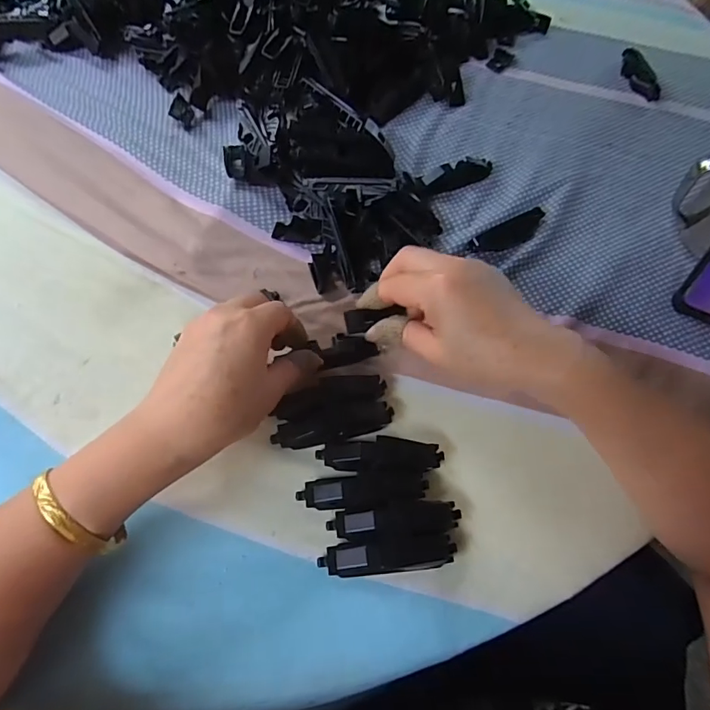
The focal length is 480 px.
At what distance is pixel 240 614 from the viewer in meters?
0.273

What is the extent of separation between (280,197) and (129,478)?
275 mm

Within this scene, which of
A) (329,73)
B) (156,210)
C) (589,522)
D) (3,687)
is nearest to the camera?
(3,687)

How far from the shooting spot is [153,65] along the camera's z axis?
483 mm

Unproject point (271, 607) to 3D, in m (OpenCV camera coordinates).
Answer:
(-0.049, 0.146, 0.276)

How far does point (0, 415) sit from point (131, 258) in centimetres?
14.2

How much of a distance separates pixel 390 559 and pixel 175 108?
1.462 ft

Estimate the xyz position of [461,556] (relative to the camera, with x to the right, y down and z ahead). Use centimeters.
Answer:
(6.6, 12.5, 29.6)

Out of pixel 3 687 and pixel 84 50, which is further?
pixel 84 50

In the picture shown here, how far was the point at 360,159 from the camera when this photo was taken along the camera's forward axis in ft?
1.337

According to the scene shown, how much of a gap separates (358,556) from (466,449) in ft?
0.329

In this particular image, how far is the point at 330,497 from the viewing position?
295 millimetres

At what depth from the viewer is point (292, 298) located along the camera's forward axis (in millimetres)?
369

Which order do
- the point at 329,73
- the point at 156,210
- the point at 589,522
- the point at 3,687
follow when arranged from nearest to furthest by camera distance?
the point at 3,687, the point at 589,522, the point at 156,210, the point at 329,73

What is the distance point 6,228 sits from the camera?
379mm

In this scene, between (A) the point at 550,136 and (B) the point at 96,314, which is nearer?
(B) the point at 96,314

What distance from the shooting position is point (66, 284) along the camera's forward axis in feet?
1.177

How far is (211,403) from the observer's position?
248 millimetres

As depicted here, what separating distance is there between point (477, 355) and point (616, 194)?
288mm

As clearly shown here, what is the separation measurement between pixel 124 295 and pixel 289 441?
171mm

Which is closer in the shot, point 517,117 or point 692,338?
point 692,338

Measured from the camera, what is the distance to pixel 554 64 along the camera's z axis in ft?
1.797

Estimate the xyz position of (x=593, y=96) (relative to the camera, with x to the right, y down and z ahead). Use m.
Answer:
(0.261, -0.282, 0.521)
